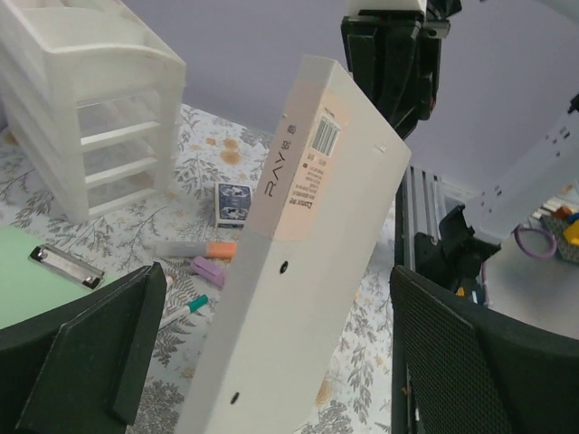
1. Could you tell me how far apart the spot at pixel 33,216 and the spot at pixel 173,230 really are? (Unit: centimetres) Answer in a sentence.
The estimated distance from the spot at pixel 173,230 to the spot at pixel 33,216 is 19.5 centimetres.
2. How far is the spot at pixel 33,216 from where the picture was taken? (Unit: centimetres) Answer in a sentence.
In this image, the depth of the spot at pixel 33,216 is roughly 54.4 centimetres.
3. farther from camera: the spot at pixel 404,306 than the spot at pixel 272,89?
no
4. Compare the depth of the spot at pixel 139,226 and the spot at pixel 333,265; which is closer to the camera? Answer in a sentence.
Weighing the spot at pixel 139,226 against the spot at pixel 333,265 for camera distance, the nearer is the spot at pixel 333,265.
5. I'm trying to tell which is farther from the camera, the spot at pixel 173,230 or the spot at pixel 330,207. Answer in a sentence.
Looking at the spot at pixel 173,230 and the spot at pixel 330,207, the one further back is the spot at pixel 173,230.
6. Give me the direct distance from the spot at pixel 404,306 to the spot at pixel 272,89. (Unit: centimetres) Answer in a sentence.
The vector from the spot at pixel 404,306 to the spot at pixel 272,89 has a length of 77.6 centimetres.
